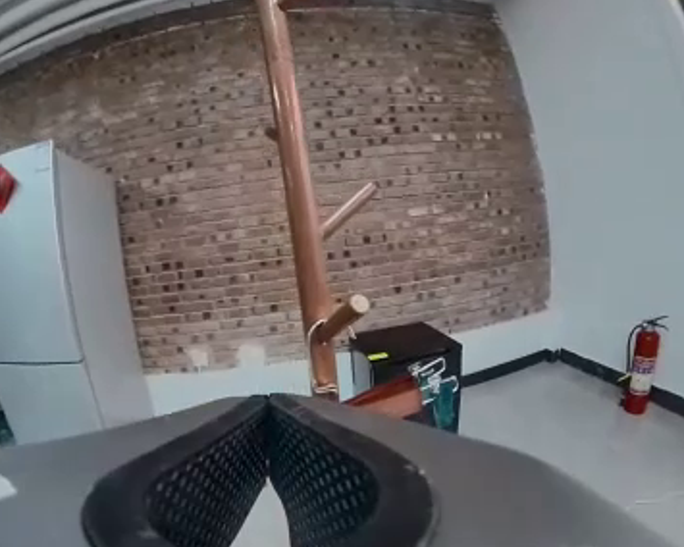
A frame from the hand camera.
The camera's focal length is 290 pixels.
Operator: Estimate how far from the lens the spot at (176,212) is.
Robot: 131 cm
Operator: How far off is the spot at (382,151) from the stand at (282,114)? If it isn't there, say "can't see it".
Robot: 136 cm
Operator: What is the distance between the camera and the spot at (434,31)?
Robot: 151 cm
